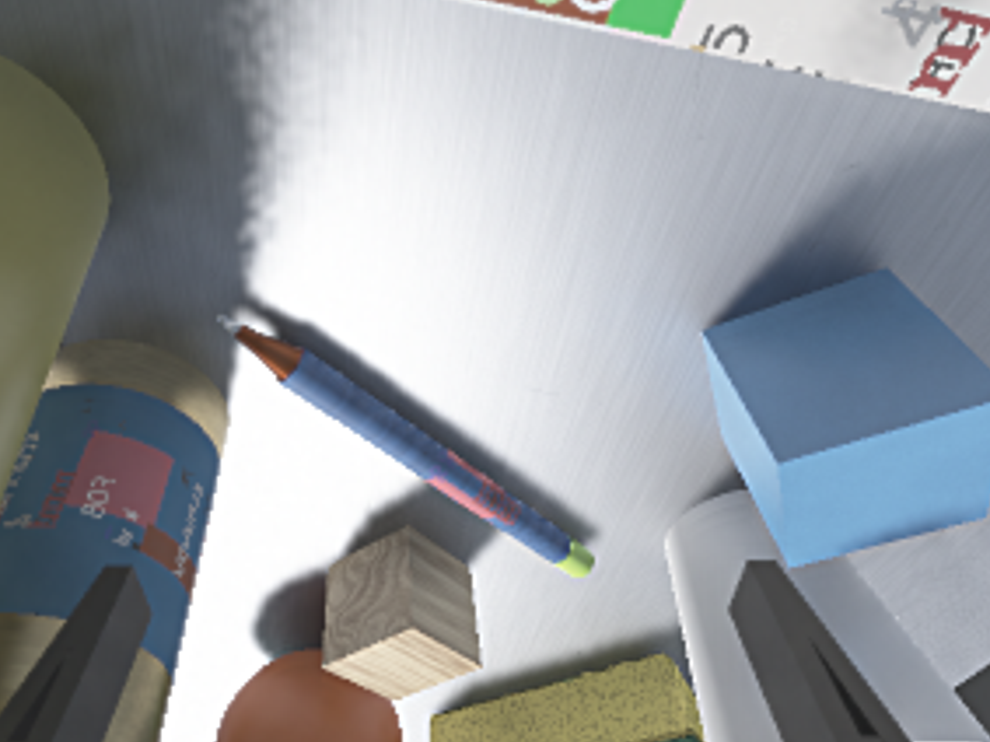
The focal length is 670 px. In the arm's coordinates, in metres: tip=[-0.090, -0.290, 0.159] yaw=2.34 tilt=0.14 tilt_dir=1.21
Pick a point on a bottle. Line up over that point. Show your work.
Bottle: pixel (54, 530)
Going straight down, the gripper lands at: (417, 307)
Gap right in the picture ≈ -0.065 m
Gap up in the picture ≈ -0.005 m
Picture right, in the arm's axes = (cos(yaw), sin(yaw)) = (cos(2.34), sin(2.34)) = (-0.696, 0.718)
Picture up, in the arm's axes = (-sin(yaw), cos(yaw)) = (-0.718, -0.696)
Move = gap right · picture right + gap up · picture up = -0.065 · (-0.696, 0.718) + (-0.005) · (-0.718, -0.696) = (0.049, -0.043) m
Goal = tip + move = (-0.090, -0.290) + (0.049, -0.043) = (-0.041, -0.333) m
Distance to move = √(0.049² + (-0.043)²) = 0.065 m
Lined up already (within 0.02 m)? 0.065 ≥ 0.02, so no
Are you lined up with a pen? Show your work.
Pen: pixel (411, 446)
Going straight down, the gripper lands at: (417, 307)
Gap right in the picture ≈ -0.003 m
Gap up in the picture ≈ -0.036 m
Picture right, in the arm's axes = (cos(yaw), sin(yaw)) = (cos(2.34), sin(2.34)) = (-0.696, 0.718)
Picture up, in the arm's axes = (-sin(yaw), cos(yaw)) = (-0.718, -0.696)
Move = gap right · picture right + gap up · picture up = -0.003 · (-0.696, 0.718) + (-0.036) · (-0.718, -0.696) = (0.028, 0.023) m
Goal = tip + move = (-0.090, -0.290) + (0.028, 0.023) = (-0.062, -0.267) m
Distance to move = √(0.028² + 0.023²) = 0.036 m
Lined up (within 0.02 m)? 0.036 ≥ 0.02, so no
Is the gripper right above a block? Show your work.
Block: pixel (858, 418)
Going straight down, the gripper lands at: (417, 307)
Gap right in the picture ≈ 0.084 m
Gap up in the picture ≈ -0.004 m
Picture right, in the arm's axes = (cos(yaw), sin(yaw)) = (cos(2.34), sin(2.34)) = (-0.696, 0.718)
Picture up, in the arm's axes = (-sin(yaw), cos(yaw)) = (-0.718, -0.696)
Move = gap right · picture right + gap up · picture up = 0.084 · (-0.696, 0.718) + (-0.004) · (-0.718, -0.696) = (-0.056, 0.063) m
Goal = tip + move = (-0.090, -0.290) + (-0.056, 0.063) = (-0.146, -0.227) m
Distance to move = √((-0.056)² + 0.063²) = 0.084 m
Lined up (within 0.02 m)? 0.084 ≥ 0.02, so no
